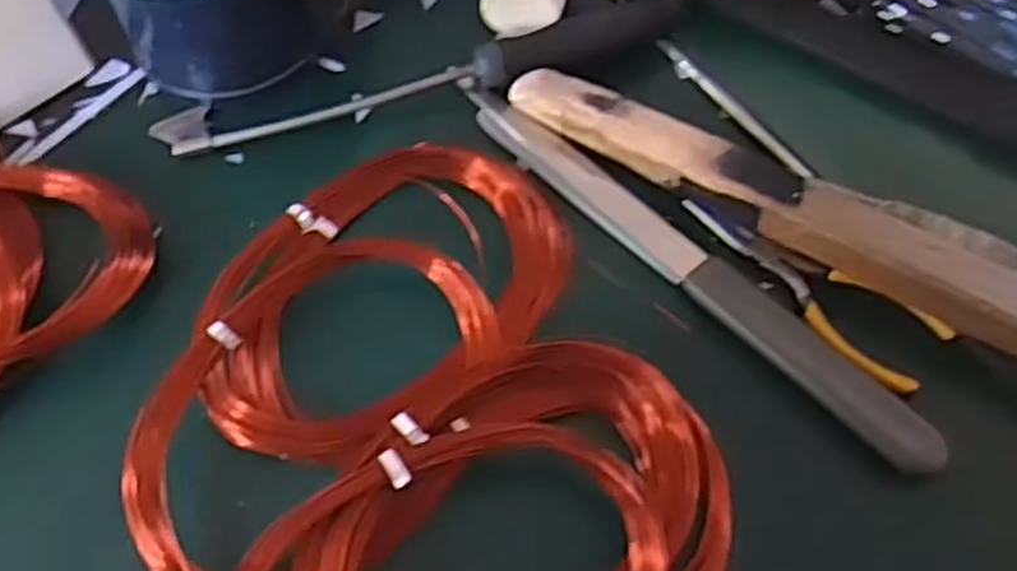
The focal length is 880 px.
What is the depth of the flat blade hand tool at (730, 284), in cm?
38.6
